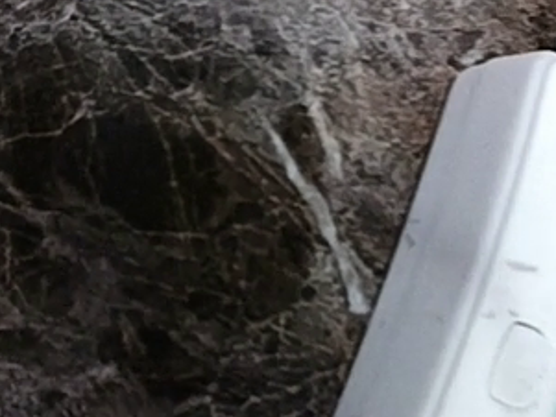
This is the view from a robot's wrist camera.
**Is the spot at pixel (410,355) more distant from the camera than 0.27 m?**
no

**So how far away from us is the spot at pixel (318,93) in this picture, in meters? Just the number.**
0.125

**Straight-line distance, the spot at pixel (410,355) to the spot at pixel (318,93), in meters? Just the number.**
0.054

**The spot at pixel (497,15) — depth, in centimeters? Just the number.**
14.6

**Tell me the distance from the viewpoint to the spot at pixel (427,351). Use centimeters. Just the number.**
10.7

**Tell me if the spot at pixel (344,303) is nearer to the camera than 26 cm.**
yes

